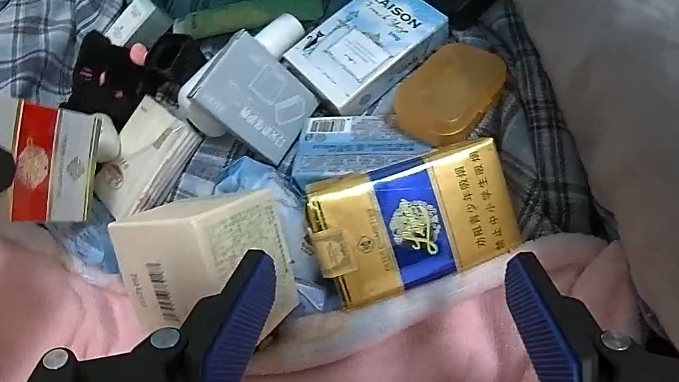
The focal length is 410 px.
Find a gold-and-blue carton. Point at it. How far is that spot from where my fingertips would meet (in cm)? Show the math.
Where the fingertips would meet: pixel (389, 263), depth ≈ 12.9 cm
Gold-and-blue carton: pixel (390, 229), depth ≈ 16.6 cm
Forward = object depth - fingertip depth = 16.6 - 12.9 = 3.7 cm
Right of the fingertips ≈ 0.0 cm
Down from the fingertips ≈ -0.4 cm
Straight-line distance = √(forward² + right² + down²) = √(3.7² + 0.0² + (-0.4)²) = 3.7 cm
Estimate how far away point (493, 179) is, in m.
0.17
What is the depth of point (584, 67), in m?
0.14
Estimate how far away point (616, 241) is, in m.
0.15
